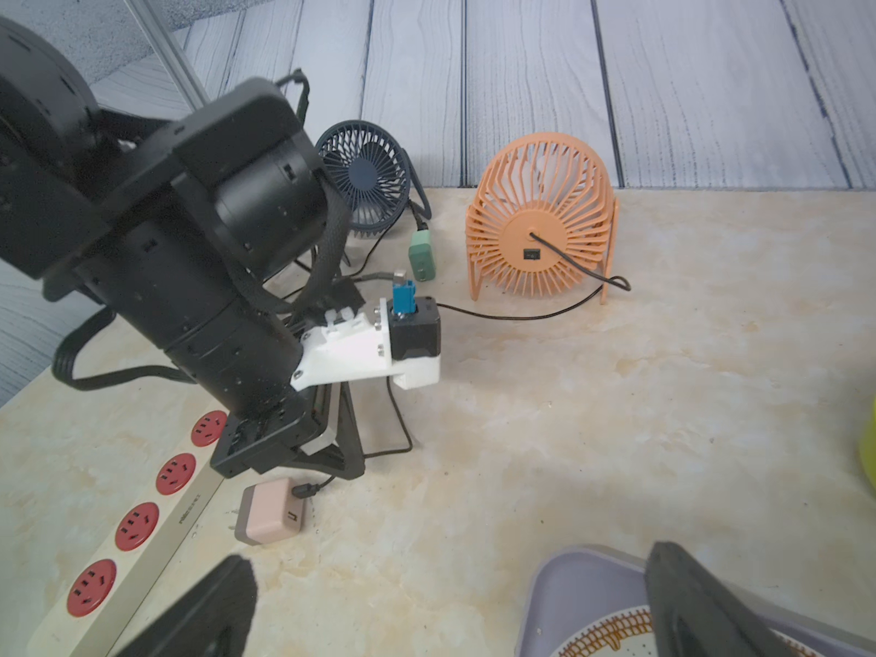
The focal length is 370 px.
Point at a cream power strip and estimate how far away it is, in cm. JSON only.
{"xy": [134, 524], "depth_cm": 30.7}
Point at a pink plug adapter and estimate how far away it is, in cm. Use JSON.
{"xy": [269, 512], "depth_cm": 29.8}
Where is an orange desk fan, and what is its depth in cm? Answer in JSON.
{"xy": [538, 227], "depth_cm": 31.8}
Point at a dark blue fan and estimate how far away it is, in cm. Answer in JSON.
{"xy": [364, 171], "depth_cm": 47.3}
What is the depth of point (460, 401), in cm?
33.6
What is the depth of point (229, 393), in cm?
20.1
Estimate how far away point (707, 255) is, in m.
0.372
